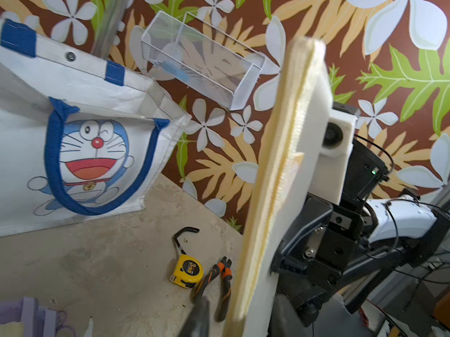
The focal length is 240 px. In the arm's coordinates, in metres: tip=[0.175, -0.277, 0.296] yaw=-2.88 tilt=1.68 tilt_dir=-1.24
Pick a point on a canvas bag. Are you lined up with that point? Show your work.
Canvas bag: at (44, 134)
Spot straight below the gripper: below the picture
Error right in the picture ≈ -0.224 m
Error up in the picture ≈ 0.232 m
Picture right, in the arm's axes = (cos(yaw), sin(yaw)) = (cos(-2.88), sin(-2.88)) = (-0.966, -0.259)
Picture up, in the arm's axes = (-sin(yaw), cos(yaw)) = (0.259, -0.966)
Move = error right × picture right + error up × picture up = -0.224 × (-0.966, -0.259) + 0.232 × (0.259, -0.966) = (0.276, -0.166) m
Target = tip + move = (0.175, -0.277) + (0.276, -0.166) = (0.451, -0.443) m
Length of the move = √(0.276² + (-0.166)²) = 0.322 m
Lined up (within 0.02 m)? 0.322 ≥ 0.02, so no
